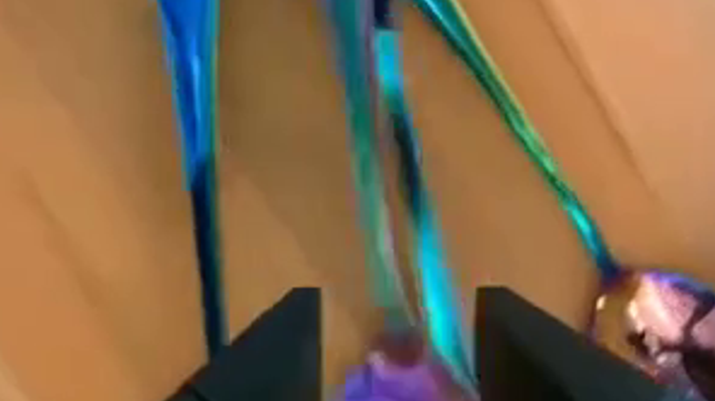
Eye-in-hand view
Operator: What's the depth of the iridescent spoon at (385, 288) in this frame?
Robot: ~19.8 cm
Operator: Find the distance between the point at (551, 42) and the camera.
Robot: ~19.2 cm
Operator: Can you tell if the point at (211, 146) is more than 34 cm away from the camera? True or false?
Robot: false
Operator: Compare the depth of the point at (631, 370) and the point at (457, 150); which is closer to the camera?
Robot: the point at (631, 370)
Operator: What distance separates the point at (102, 177) from the camera?
Robot: ~19.1 cm
Operator: Give an estimate of the distance between the iridescent spoon at (385, 288) and the point at (22, 179).
Robot: ~9.3 cm
